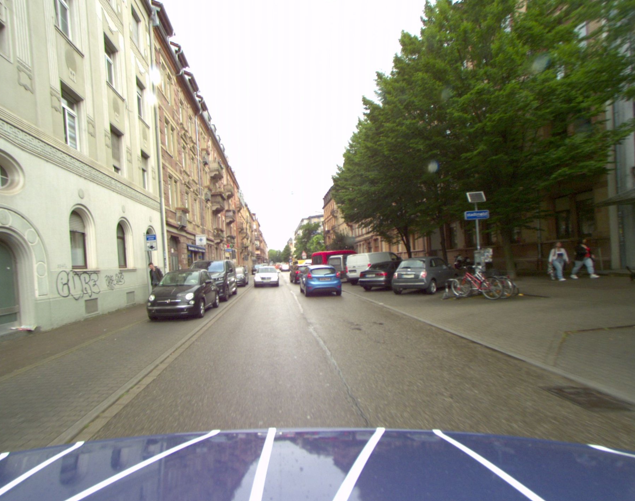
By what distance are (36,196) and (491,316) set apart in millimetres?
12312

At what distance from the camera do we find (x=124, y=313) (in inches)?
442

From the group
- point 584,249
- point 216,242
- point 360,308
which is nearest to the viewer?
point 360,308

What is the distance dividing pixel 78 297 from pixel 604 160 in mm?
17944

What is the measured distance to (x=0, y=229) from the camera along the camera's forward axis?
250 inches

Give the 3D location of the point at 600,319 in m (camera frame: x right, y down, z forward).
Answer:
(6.01, 1.54, 7.86)

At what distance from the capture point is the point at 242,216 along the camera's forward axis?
199 ft

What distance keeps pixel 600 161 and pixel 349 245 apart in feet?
139

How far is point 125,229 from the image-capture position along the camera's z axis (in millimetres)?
12693

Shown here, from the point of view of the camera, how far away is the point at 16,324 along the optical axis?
681 centimetres

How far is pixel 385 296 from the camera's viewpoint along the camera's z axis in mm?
14494

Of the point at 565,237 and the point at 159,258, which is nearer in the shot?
the point at 159,258

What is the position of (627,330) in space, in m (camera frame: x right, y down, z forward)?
(5.77, 1.55, 6.95)

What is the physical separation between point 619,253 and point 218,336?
53.3 ft

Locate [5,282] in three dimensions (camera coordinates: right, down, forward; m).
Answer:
(-7.67, 0.76, 6.79)

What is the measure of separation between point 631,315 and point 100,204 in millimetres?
15223

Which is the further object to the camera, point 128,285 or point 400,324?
point 128,285

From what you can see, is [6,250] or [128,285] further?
[128,285]

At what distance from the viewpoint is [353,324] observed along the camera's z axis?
345 inches

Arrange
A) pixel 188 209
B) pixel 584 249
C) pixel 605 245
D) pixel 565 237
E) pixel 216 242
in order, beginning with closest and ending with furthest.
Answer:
pixel 584 249 → pixel 605 245 → pixel 565 237 → pixel 188 209 → pixel 216 242

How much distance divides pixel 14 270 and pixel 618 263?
825 inches

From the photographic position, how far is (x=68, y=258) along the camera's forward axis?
28.3 ft

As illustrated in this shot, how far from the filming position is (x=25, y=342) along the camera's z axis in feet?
21.8
